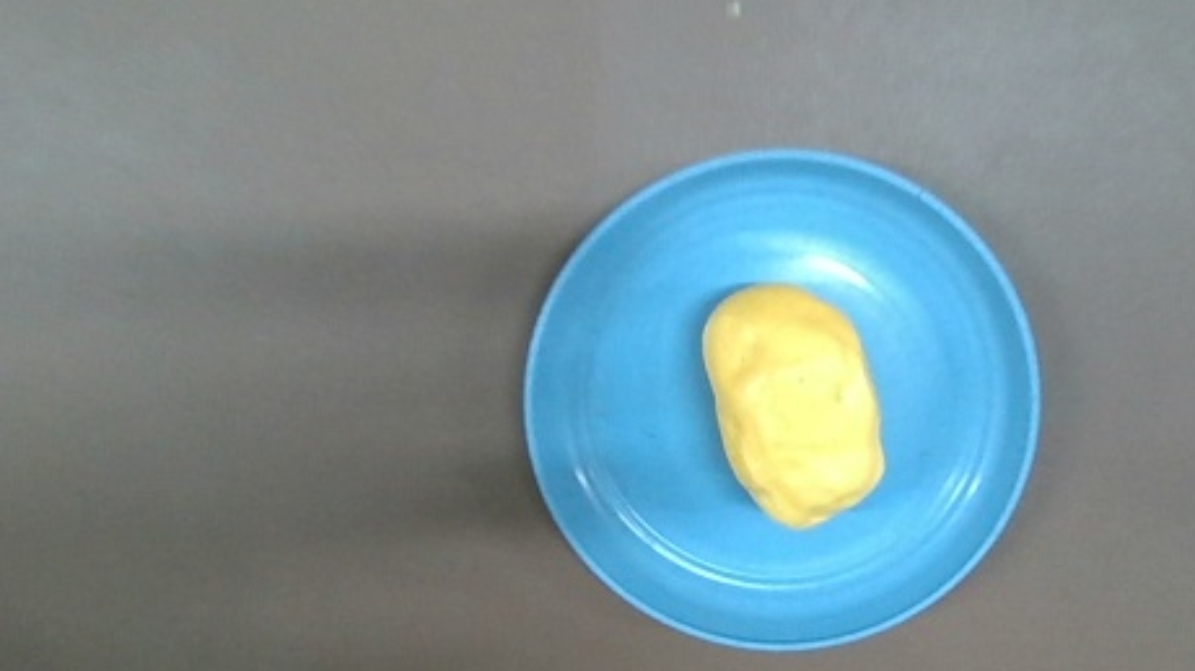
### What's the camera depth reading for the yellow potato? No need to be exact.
Looks like 0.35 metres.

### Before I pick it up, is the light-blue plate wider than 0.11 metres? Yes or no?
yes

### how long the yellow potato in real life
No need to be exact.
Somewhere around 0.09 metres.

